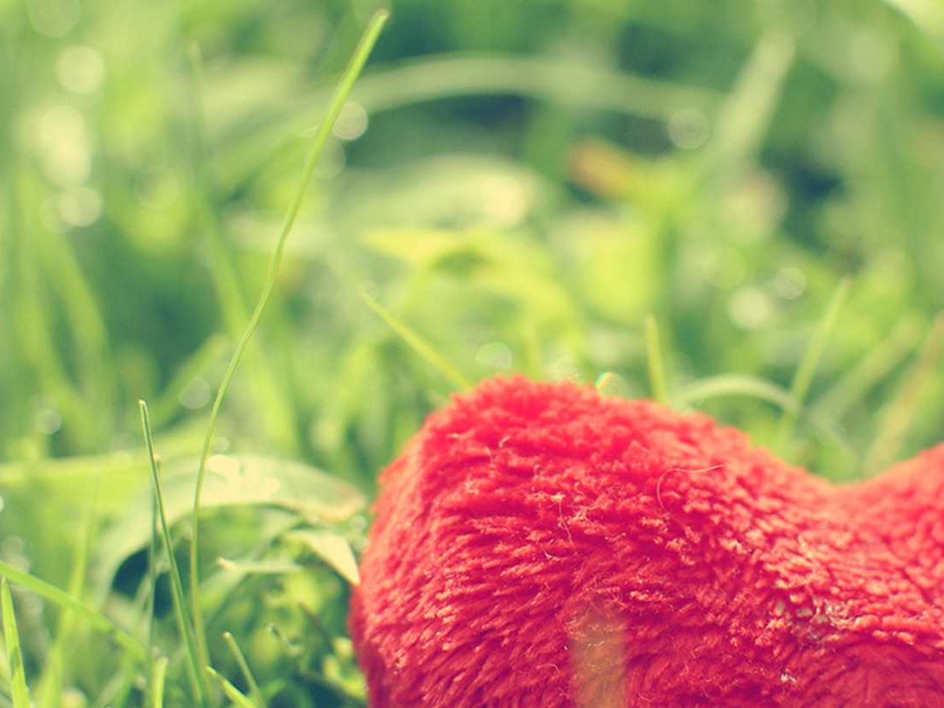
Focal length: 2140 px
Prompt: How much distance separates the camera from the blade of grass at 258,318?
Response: Approximately 20.6 centimetres

